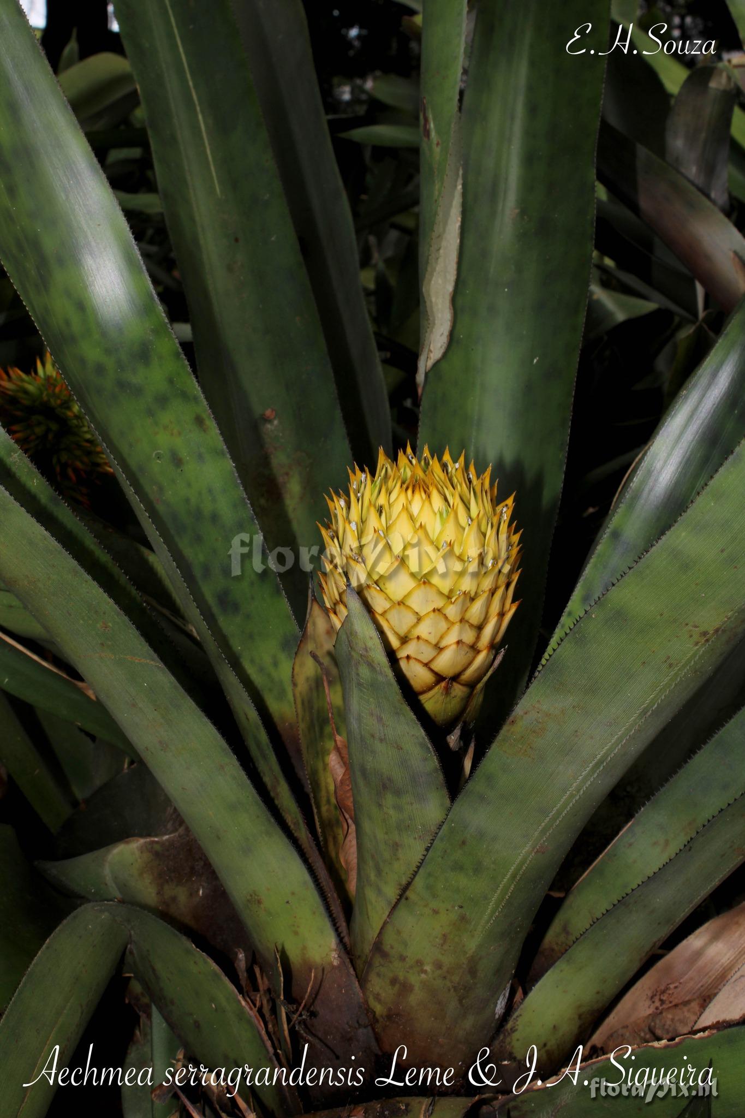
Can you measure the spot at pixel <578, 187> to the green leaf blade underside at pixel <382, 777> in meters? 0.398
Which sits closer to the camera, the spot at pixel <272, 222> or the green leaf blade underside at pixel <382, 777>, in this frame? green leaf blade underside at pixel <382, 777>
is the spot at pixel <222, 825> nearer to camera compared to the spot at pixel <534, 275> Yep.
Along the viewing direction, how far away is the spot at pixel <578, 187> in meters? 0.745
